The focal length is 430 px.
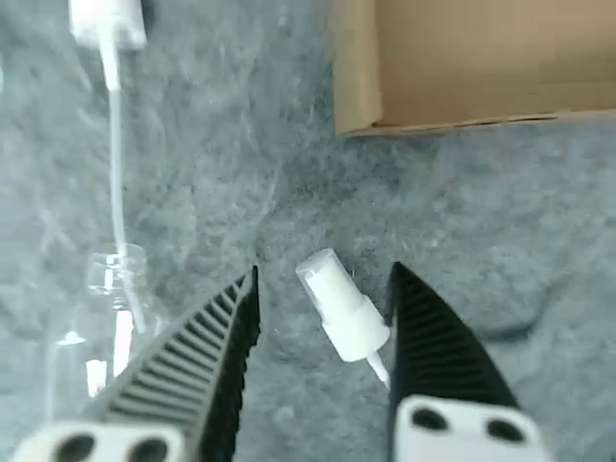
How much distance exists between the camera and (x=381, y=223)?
18.4 cm

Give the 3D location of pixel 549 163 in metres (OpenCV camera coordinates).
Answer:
(0.100, -0.030, 0.180)

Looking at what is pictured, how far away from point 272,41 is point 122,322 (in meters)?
0.132

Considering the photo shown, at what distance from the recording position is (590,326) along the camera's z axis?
7.39 inches

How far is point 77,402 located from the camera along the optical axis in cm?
19.3

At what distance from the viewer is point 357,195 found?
0.182m

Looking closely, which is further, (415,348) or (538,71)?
(538,71)

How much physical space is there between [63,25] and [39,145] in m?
0.047

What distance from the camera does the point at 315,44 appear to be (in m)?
0.170

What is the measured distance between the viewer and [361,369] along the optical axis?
7.65 inches

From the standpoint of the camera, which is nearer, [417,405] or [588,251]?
[417,405]

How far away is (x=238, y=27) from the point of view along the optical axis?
0.168m

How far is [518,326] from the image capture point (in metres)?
0.189

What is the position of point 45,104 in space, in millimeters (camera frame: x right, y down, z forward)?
(-101, -51, 170)

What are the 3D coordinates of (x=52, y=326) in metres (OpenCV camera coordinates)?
(-0.109, 0.039, 0.187)

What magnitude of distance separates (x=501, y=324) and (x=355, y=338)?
0.077 m

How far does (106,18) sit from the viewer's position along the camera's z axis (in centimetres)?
15.6

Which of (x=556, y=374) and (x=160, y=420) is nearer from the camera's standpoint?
(x=160, y=420)

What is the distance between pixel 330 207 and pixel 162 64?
0.284 feet

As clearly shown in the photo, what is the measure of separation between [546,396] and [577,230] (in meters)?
0.075

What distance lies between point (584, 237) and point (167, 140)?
0.177m
